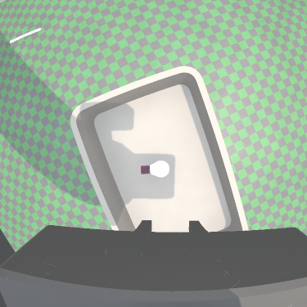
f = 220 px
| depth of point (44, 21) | 29.0 centimeters |
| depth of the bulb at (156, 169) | 27.9 centimeters |
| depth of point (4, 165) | 31.8 centimeters |
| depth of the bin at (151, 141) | 29.7 centimeters |
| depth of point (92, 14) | 28.6 centimeters |
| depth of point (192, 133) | 29.3 centimeters |
